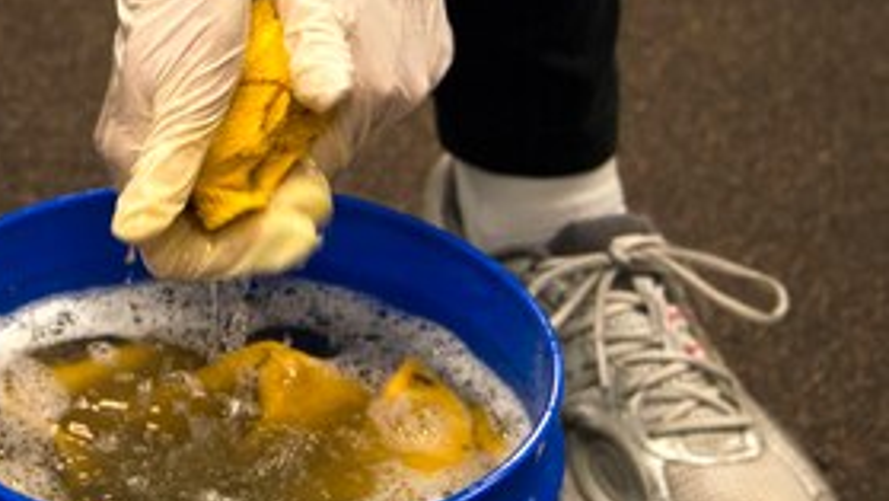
the white latex glove located at (173, 43) depth (from camera) (m) = 1.7
distance from camera to the yellow cleaning cloth located at (256, 129) (m) = 1.7
distance camera to the point at (759, 87) (m) = 2.5
